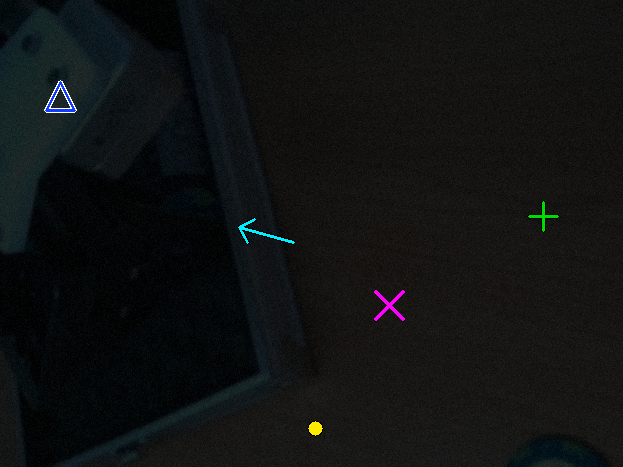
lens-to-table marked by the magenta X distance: 9.8 inches
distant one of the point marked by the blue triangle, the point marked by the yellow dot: The point marked by the yellow dot
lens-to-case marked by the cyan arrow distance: 10.8 inches
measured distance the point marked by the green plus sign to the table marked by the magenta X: 2.8 inches
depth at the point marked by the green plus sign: 8.4 inches
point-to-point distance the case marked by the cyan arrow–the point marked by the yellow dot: 3.7 inches
